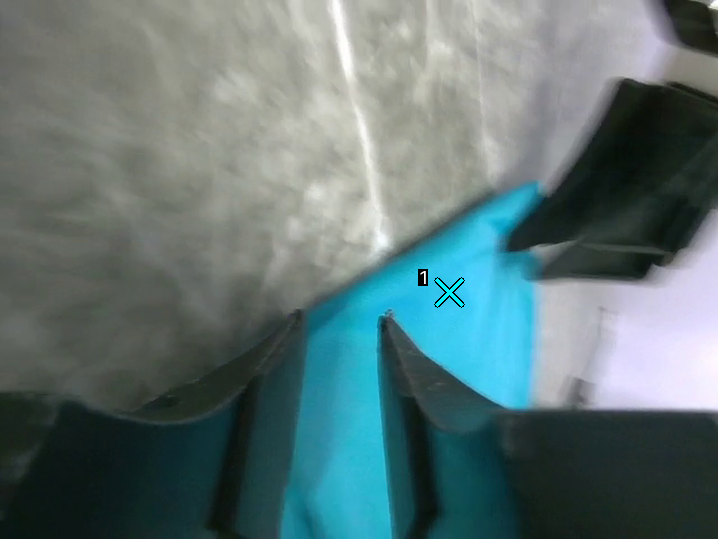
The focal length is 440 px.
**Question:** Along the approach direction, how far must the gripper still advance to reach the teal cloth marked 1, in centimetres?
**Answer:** 6.4 cm.

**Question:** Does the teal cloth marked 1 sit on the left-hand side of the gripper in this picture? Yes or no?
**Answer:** No.

